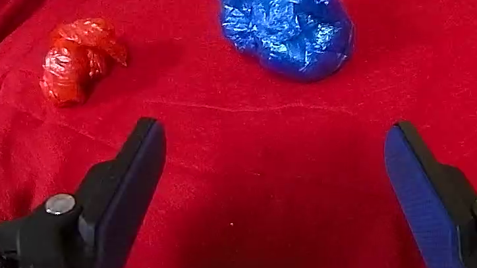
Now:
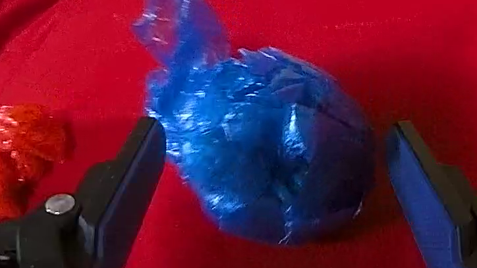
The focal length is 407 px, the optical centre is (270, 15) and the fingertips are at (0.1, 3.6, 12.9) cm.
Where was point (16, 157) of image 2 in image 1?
[91, 55]
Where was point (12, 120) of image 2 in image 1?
[97, 26]
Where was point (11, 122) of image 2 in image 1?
[96, 27]
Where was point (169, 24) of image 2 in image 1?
out of view
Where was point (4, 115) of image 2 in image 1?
[91, 22]
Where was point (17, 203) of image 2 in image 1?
[83, 91]
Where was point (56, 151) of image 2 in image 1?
[121, 56]
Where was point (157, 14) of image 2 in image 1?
out of view
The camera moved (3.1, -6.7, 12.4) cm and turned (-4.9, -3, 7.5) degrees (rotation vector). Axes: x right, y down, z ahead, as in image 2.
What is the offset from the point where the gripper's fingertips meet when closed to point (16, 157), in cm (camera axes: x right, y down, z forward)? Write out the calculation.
Same point in image 1: (91, 55)
Lens distortion: too large to triangulate
Estimated depth ≈ 21.1 cm
Right of the camera ≈ -16.2 cm
Down from the camera ≈ 9.0 cm
Offset = (right, down, depth) - fingertips = (-16.2, 9.0, 21.1) - (0.1, 3.6, 12.9) = (-16.3, 5.4, 8.2) cm
Between the fingers? no
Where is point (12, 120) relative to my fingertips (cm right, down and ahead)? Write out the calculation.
Same point in image 1: (97, 26)
Lens distortion: too large to triangulate
Estimated depth ≈ 21.4 cm
Right of the camera ≈ -16.4 cm
Down from the camera ≈ 6.7 cm
Offset = (right, down, depth) - fingertips = (-16.4, 6.7, 21.4) - (0.1, 3.6, 12.9) = (-16.5, 3.1, 8.5) cm
Between the fingers? no
